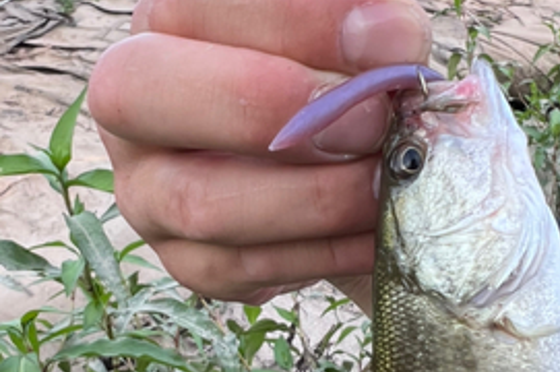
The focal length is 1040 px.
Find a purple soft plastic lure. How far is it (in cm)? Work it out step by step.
Pixel: (350, 100)
Edge pixels: (269, 145), (430, 69)
Apparent span = sqrt((430 - 269)^2 + (145 - 69)^2) = 178 px
True span ≈ 3.5 cm
Depth = focal length * true span / apparent span = 1040 * 3.5 / 178 = 20.4 cm
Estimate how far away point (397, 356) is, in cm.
23.6
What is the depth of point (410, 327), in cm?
23.6
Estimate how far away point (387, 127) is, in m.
0.239
